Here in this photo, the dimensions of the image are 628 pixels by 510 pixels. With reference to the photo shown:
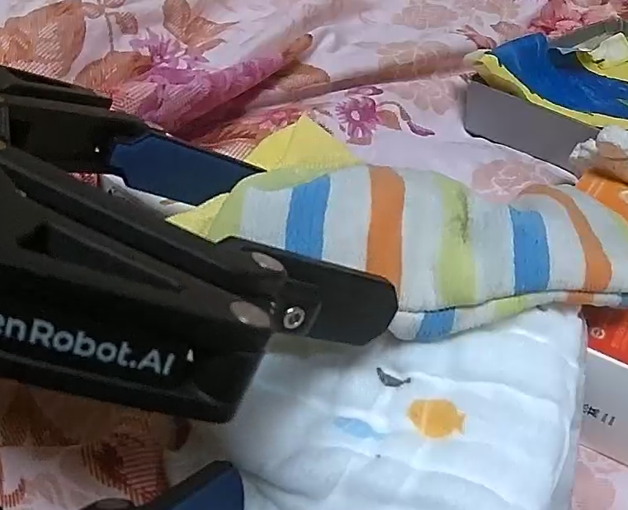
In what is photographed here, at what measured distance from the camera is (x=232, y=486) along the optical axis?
12.2 centimetres

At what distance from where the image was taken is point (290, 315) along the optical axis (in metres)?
0.13

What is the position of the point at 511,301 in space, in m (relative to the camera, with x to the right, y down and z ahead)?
(0.056, 0.013, 0.167)

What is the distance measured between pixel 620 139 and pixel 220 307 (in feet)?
0.73

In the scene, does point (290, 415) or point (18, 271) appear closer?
point (18, 271)

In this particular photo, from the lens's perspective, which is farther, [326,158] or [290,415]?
[326,158]

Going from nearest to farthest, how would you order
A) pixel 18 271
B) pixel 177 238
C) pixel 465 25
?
1. pixel 18 271
2. pixel 177 238
3. pixel 465 25

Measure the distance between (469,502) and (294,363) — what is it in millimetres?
64

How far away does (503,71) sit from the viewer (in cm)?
38.8

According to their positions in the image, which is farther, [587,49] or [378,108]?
[587,49]

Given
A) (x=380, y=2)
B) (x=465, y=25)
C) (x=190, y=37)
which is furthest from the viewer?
(x=380, y=2)

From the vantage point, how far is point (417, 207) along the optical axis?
0.581 ft

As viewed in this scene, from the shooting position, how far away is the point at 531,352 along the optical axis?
0.17 metres

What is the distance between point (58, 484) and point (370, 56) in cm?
32.9

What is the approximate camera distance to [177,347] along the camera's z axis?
97 mm

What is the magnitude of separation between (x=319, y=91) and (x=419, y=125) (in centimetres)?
6.7

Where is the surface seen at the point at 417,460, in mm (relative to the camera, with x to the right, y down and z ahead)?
(26, 54, 154)

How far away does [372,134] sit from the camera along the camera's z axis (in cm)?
35.6

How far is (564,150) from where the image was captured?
33.2cm

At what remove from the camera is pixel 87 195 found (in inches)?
4.14

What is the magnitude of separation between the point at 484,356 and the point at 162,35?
0.31m

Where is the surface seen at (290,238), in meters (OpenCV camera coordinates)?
(-0.006, -0.004, 0.164)

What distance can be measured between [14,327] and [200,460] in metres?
0.09
